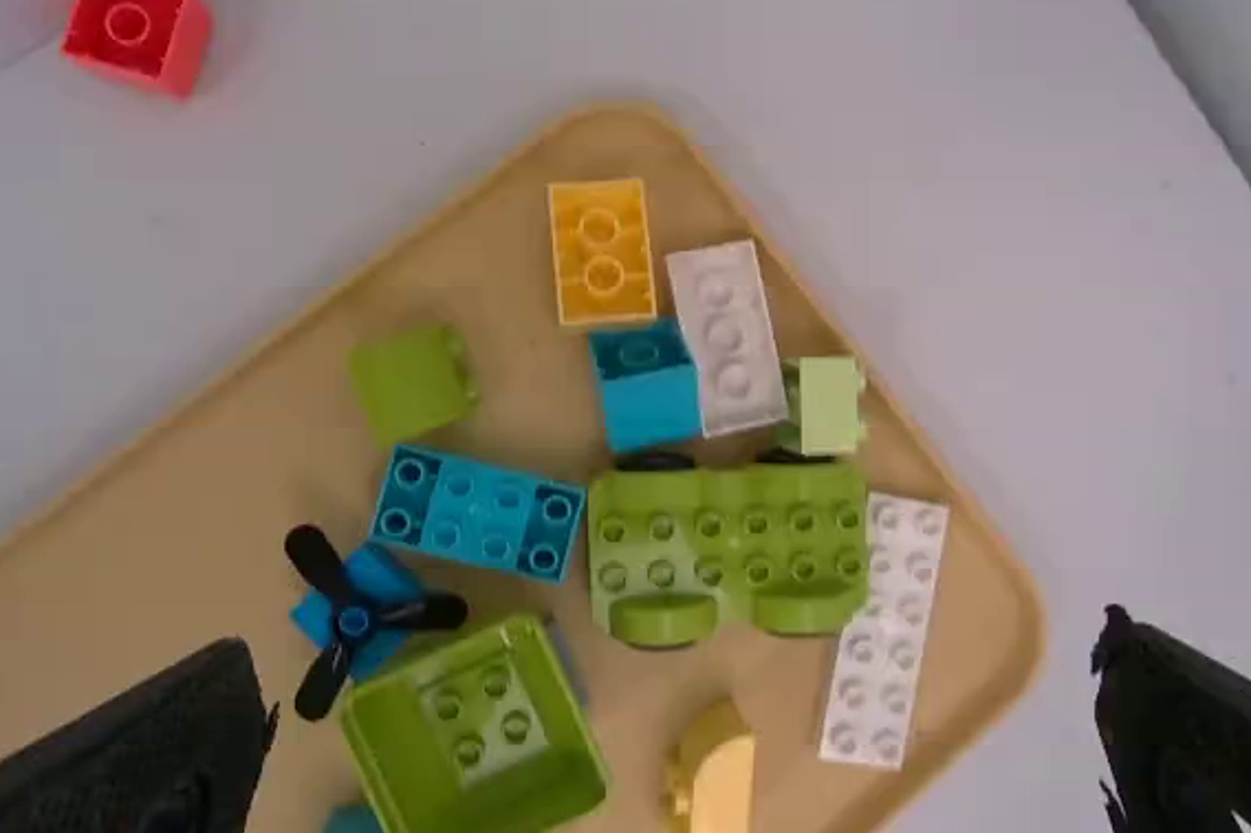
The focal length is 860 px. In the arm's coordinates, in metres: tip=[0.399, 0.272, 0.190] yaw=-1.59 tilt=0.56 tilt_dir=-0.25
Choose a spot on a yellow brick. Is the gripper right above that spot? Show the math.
Yellow brick: at (600, 250)
Spot straight below the gripper: (598, 517)
Gap right in the image ≈ 0.000 m
Gap up in the image ≈ 0.089 m
Image right, in the arm's axes = (cos(yaw), sin(yaw)) = (cos(-1.59), sin(-1.59)) = (-0.019, -1.000)
Image up, in the arm's axes = (-sin(yaw), cos(yaw)) = (1.000, -0.019)
Move = gap right * image right + gap up * image up = 0.000 * (-0.019, -1.000) + 0.089 * (1.000, -0.019) = (0.089, -0.002) m
New position = tip + move = (0.399, 0.272) + (0.089, -0.002) = (0.488, 0.270) m
Length of the move = sqrt(0.089^2 + (-0.002)^2) = 0.089 m
Lined up (within 0.02 m)? 0.089 >= 0.02, so no
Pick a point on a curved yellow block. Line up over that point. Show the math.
Curved yellow block: at (716, 798)
Spot straight below the gripper: (598, 517)
Gap right in the image ≈ 0.038 m
Gap up in the image ≈ -0.091 m
Image right, in the arm's axes = (cos(yaw), sin(yaw)) = (cos(-1.59), sin(-1.59)) = (-0.019, -1.000)
Image up, in the arm's axes = (-sin(yaw), cos(yaw)) = (1.000, -0.019)
Move = gap right * image right + gap up * image up = 0.038 * (-0.019, -1.000) + (-0.091) * (1.000, -0.019) = (-0.092, -0.036) m
New position = tip + move = (0.399, 0.272) + (-0.092, -0.036) = (0.307, 0.236) m
Length of the move = sqrt((-0.092)^2 + (-0.036)^2) = 0.099 m
Lined up already (within 0.02 m)? 0.099 >= 0.02, so no
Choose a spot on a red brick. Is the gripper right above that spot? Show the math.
Red brick: at (137, 27)
Spot straight below the gripper: (598, 517)
Gap right in the image ≈ -0.152 m
Gap up in the image ≈ 0.161 m
Image right, in the arm's axes = (cos(yaw), sin(yaw)) = (cos(-1.59), sin(-1.59)) = (-0.019, -1.000)
Image up, in the arm's axes = (-sin(yaw), cos(yaw)) = (1.000, -0.019)
Move = gap right * image right + gap up * image up = -0.152 * (-0.019, -1.000) + 0.161 * (1.000, -0.019) = (0.164, 0.149) m
New position = tip + move = (0.399, 0.272) + (0.164, 0.149) = (0.563, 0.421) m
Length of the move = sqrt(0.164^2 + 0.149^2) = 0.222 m
Lined up (within 0.02 m)? 0.222 >= 0.02, so no
